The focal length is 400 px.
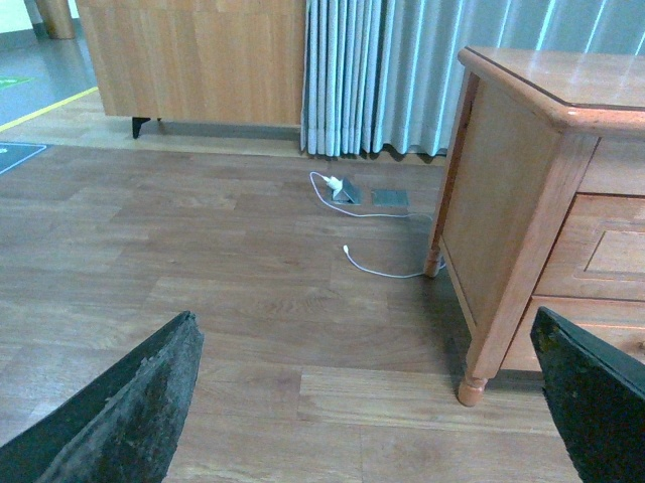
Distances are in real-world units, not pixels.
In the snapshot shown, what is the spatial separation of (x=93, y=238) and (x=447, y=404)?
95.7 cm

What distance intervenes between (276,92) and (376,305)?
101.7 cm

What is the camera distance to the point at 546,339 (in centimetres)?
9.3

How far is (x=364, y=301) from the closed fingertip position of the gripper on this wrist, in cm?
83.0

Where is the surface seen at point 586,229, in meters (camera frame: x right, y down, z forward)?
(0.308, -0.020, 0.465)

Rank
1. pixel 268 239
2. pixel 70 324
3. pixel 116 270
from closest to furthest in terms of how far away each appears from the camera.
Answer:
1. pixel 70 324
2. pixel 116 270
3. pixel 268 239

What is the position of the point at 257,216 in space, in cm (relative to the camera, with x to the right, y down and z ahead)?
(-19.2, -9.0, 119.5)

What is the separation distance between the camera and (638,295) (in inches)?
20.37

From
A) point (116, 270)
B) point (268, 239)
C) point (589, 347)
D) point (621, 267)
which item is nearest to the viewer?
point (589, 347)

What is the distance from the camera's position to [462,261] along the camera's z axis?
751mm

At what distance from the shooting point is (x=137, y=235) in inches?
42.74

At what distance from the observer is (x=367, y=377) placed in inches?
29.23

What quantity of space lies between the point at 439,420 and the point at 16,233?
3.742 ft

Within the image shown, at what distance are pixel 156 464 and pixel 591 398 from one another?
3.52 inches

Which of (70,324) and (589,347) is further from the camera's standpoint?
(70,324)

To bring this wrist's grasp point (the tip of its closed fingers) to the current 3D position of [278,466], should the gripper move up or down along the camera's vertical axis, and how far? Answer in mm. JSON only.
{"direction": "down", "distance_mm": 307}

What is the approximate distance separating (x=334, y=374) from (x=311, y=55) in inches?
42.27

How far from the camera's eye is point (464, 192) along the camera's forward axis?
0.752 metres

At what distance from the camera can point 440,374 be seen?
75.1cm

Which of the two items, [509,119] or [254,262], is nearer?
[509,119]

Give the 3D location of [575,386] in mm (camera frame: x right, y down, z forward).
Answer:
(52, 29, 82)

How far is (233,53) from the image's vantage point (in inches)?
58.22

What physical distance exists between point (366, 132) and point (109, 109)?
3.412 ft

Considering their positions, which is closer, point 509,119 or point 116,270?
point 509,119

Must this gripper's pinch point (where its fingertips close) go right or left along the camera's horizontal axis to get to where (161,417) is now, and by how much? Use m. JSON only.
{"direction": "left", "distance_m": 0.042}

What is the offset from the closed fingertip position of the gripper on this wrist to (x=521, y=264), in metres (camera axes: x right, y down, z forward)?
(0.238, 0.000, 0.394)

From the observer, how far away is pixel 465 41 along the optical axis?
1375 millimetres
